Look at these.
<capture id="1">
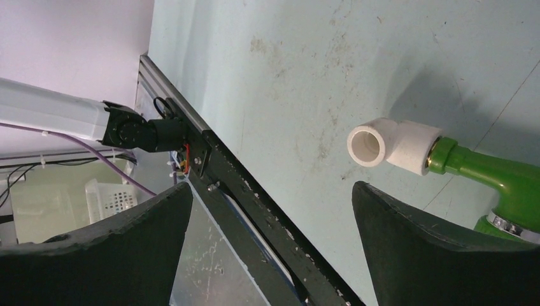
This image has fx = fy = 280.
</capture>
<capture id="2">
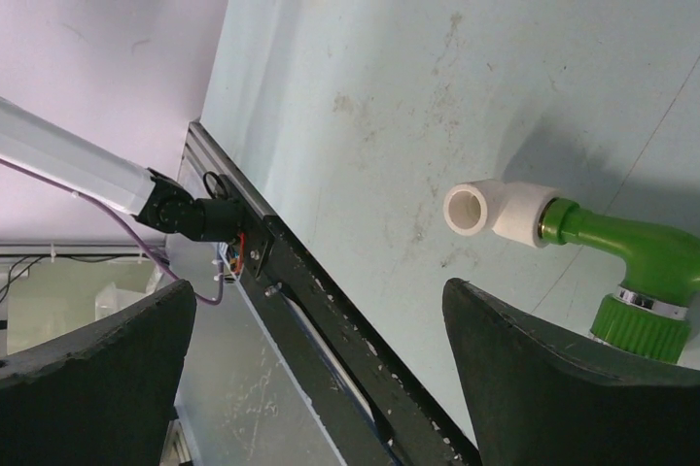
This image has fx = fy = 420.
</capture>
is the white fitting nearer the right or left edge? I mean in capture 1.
right
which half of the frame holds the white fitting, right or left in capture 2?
right
